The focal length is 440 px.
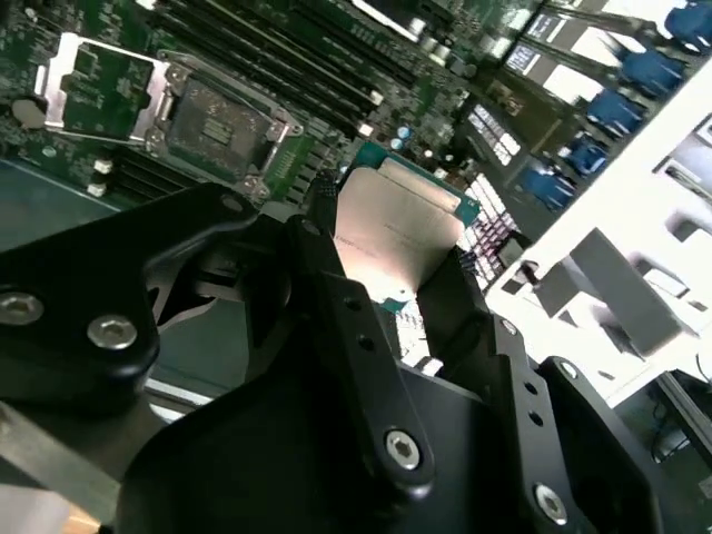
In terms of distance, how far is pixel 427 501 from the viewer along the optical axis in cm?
6.3

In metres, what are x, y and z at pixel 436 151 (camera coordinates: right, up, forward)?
(0.060, 0.082, 0.319)

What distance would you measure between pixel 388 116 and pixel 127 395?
278 mm

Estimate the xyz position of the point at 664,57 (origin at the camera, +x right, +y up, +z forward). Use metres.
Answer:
(0.128, 0.085, 0.179)

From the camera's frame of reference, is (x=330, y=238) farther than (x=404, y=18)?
No

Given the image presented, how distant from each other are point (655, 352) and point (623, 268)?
0.074 metres

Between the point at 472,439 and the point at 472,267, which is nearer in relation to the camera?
the point at 472,439

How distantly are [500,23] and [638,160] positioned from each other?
15.4cm

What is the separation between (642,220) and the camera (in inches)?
14.82

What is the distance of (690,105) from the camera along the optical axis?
0.158m

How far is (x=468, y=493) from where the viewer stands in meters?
0.068

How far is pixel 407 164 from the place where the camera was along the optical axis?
0.453ft

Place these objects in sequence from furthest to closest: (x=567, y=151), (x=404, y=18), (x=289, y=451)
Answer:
(x=404, y=18) → (x=567, y=151) → (x=289, y=451)

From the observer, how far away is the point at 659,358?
27.1 cm

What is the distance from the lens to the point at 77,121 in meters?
0.302

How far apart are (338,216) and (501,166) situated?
4.97 inches

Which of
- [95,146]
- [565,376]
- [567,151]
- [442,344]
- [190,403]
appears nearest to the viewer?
[565,376]

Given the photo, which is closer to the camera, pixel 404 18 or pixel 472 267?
pixel 472 267

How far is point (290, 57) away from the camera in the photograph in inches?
11.05

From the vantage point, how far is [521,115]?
0.769 feet

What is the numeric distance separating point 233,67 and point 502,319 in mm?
246

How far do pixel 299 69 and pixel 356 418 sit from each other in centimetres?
27.0

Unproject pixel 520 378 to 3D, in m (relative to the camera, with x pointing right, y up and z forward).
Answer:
(0.035, -0.024, 0.094)
